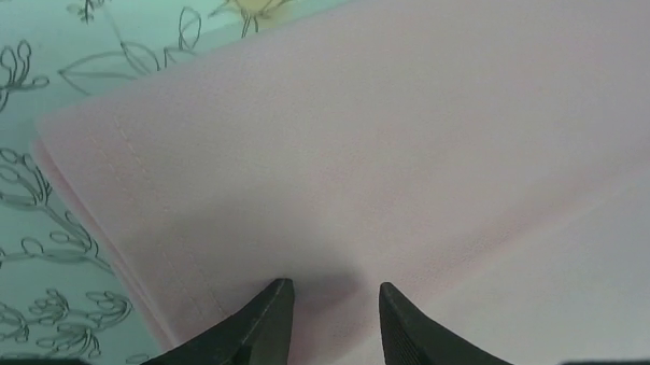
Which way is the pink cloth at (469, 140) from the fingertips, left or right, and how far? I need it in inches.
right 2.1 inches
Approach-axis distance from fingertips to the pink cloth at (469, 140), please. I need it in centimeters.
5.2 centimeters
